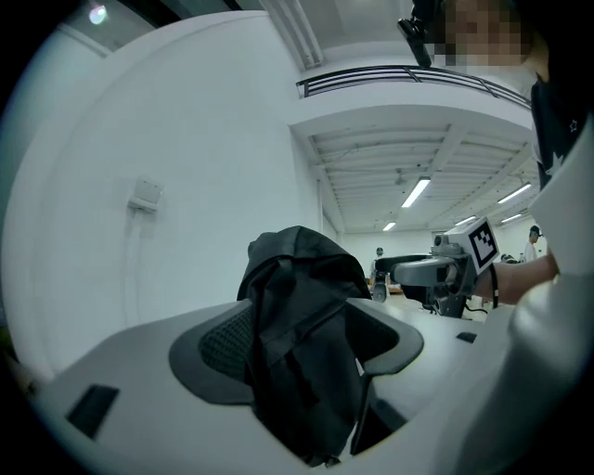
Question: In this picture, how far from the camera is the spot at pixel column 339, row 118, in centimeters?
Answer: 109

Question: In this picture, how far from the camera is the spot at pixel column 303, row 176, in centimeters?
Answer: 157

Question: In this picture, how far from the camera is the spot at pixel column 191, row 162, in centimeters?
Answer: 39

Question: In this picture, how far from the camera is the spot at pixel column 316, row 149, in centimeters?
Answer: 174

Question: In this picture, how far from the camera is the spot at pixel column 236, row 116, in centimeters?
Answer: 57

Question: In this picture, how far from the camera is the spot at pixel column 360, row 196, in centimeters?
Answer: 321

